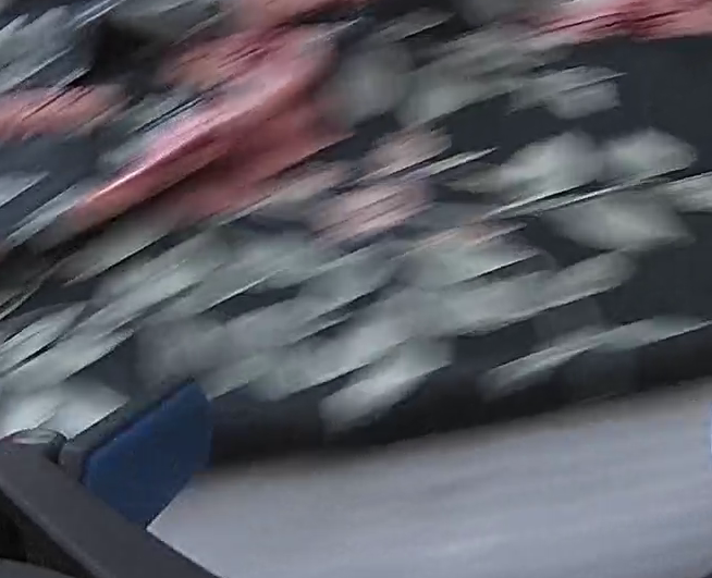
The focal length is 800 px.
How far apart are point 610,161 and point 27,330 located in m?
0.184

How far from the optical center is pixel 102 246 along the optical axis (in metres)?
0.252

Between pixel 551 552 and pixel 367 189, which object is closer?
pixel 551 552

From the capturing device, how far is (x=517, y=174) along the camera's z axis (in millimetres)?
246

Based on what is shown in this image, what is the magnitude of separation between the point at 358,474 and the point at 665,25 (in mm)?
221

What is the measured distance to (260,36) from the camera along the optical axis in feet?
1.094

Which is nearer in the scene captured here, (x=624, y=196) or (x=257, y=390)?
(x=257, y=390)

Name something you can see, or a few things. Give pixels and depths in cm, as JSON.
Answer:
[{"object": "pants", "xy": [367, 150], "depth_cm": 26.8}]

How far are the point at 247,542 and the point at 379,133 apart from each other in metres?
0.153

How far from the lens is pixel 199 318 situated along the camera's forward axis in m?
0.222

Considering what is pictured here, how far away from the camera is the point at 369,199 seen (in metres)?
0.248

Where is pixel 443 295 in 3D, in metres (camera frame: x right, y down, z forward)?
(0.023, 0.002, 0.212)

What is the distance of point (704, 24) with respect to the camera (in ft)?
0.952

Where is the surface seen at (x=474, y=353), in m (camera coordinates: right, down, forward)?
(0.028, 0.015, 0.194)

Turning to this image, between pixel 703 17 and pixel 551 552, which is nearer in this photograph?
pixel 551 552

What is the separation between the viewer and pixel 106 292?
0.236 metres

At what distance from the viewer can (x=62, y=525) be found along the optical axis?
0.075m

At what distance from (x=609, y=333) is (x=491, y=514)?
55 millimetres
